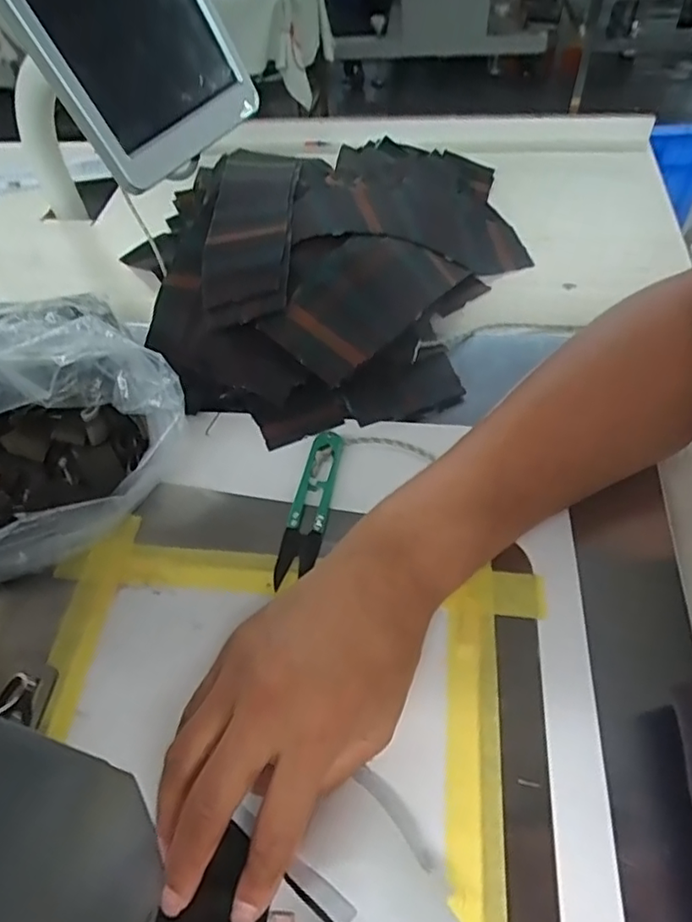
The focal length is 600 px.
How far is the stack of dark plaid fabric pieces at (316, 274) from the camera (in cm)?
46.3
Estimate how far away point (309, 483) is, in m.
0.350
